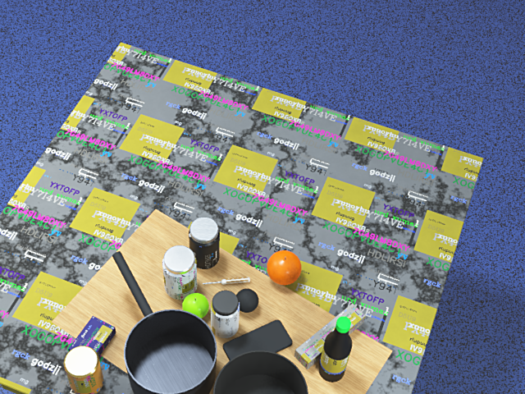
<question>Which is closest to the camera between the surface at [457, 145] and the pot at [167, 347]?</question>
<answer>The pot at [167, 347]</answer>
<question>Looking at this photo, what's the depth of the jar at [180, 272]?</question>
<answer>1.97 m</answer>
<question>Estimate the distance between the camera and the can at [84, 370].</question>
<answer>1.84 m</answer>
<question>Is the camera more than 1.1 m away from the box at [316, 341]? Write 1 for yes and 0 for no.</question>
<answer>1</answer>
<question>So how far is the surface at [392, 231] from the box at [316, 341]?</question>
<answer>0.39 m</answer>
<question>How far off is the surface at [345, 338] from whoever took this picture?</question>
<answer>1.83 m</answer>
<question>What's the camera's distance to the surface at [392, 231]?</question>
<answer>2.22 m</answer>
